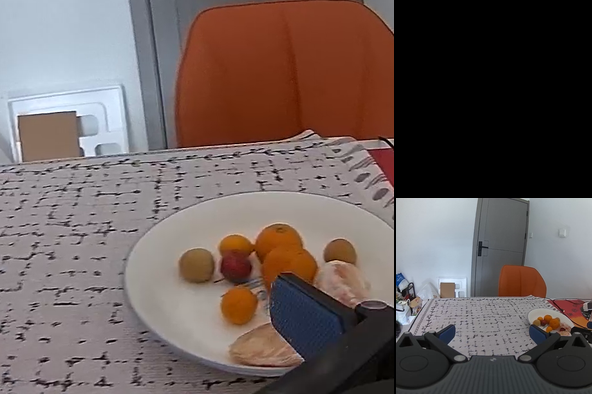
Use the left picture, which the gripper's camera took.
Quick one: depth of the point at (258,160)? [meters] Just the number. 0.570
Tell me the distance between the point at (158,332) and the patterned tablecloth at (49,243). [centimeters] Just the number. 19.5
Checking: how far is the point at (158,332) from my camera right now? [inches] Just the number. 10.8
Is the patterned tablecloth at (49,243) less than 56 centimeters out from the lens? yep
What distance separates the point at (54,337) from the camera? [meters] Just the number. 0.325
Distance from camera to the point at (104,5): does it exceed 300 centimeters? nope
